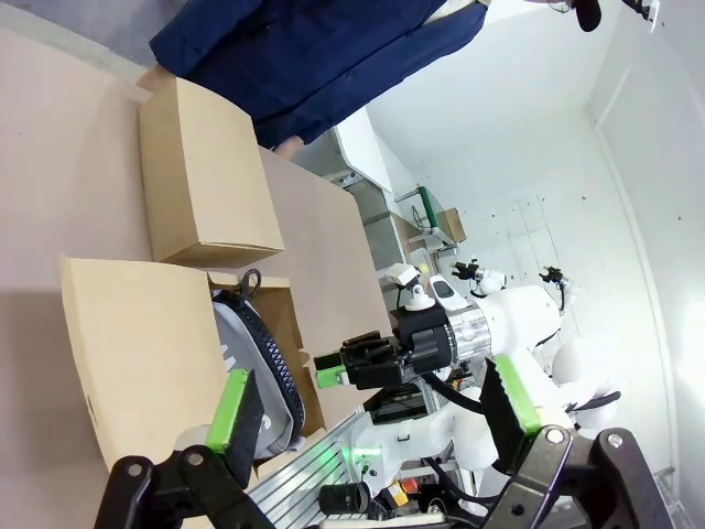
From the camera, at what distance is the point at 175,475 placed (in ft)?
0.29

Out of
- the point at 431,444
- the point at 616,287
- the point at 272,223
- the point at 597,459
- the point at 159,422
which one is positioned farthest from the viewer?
the point at 616,287

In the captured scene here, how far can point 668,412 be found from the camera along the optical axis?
2498 millimetres

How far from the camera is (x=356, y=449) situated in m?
1.01

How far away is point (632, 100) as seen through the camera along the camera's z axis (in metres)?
2.42

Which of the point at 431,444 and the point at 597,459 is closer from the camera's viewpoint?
the point at 597,459

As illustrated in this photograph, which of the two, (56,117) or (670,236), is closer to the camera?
(56,117)

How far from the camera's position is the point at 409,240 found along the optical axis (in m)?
2.27

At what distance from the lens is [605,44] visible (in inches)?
92.78

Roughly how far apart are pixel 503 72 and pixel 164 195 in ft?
9.49

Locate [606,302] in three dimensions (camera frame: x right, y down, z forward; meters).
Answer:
(2.127, 0.270, 2.881)

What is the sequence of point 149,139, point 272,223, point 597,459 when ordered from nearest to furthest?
point 597,459 < point 149,139 < point 272,223

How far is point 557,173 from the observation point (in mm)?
3176

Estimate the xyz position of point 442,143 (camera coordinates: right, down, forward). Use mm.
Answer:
(798, -1128, 3387)

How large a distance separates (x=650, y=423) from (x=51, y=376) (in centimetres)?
382.8

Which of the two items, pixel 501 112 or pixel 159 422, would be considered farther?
pixel 501 112

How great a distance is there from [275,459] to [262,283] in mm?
236

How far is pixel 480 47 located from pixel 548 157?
4.489ft

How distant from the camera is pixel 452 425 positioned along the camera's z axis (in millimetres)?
950

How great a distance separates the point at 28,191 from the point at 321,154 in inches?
73.35

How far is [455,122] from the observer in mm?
3136

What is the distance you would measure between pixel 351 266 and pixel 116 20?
1.38m

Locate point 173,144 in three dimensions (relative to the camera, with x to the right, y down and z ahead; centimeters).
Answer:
(-22.4, -15.7, 44.9)
